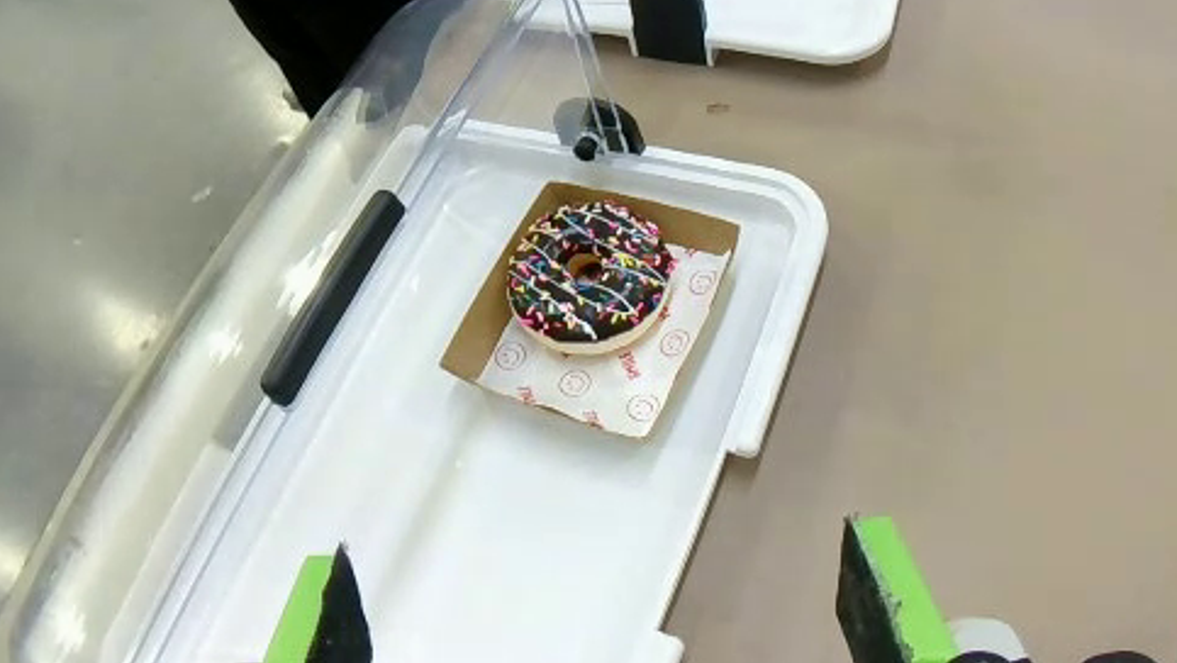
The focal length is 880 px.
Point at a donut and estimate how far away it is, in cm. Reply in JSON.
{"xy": [593, 262], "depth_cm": 49.9}
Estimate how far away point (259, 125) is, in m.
2.07
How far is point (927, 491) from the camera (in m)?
0.43
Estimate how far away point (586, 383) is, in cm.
48.3
